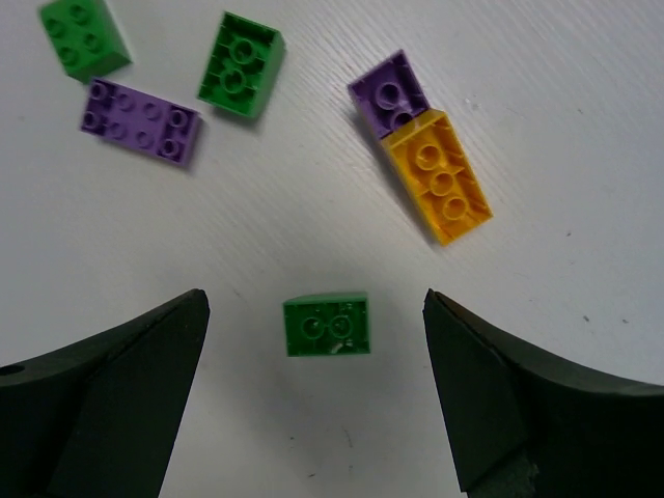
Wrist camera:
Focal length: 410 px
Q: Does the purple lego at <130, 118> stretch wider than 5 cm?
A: No.
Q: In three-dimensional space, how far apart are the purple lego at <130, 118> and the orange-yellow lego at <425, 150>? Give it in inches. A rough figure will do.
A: About 6 in.
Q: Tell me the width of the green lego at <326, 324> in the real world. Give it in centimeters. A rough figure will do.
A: About 5 cm.
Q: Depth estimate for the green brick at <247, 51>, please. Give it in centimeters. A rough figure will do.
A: About 22 cm.
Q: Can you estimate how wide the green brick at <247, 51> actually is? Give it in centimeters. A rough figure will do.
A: About 4 cm.
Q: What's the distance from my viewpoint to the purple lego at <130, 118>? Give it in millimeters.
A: About 226 mm.
